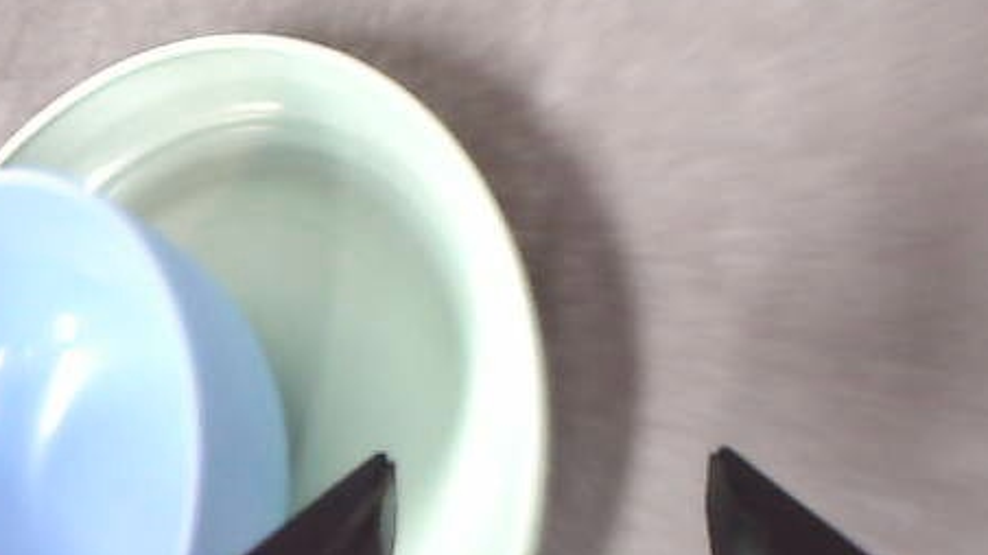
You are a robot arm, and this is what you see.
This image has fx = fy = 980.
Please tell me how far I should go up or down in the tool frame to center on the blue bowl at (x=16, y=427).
5.9 centimetres down
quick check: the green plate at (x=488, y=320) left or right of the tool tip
Left
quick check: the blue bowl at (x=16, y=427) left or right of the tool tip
Left
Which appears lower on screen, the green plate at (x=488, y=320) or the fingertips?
The fingertips
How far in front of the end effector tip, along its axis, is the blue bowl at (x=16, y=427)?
11.0 centimetres
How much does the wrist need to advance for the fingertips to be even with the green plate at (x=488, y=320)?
8.4 centimetres
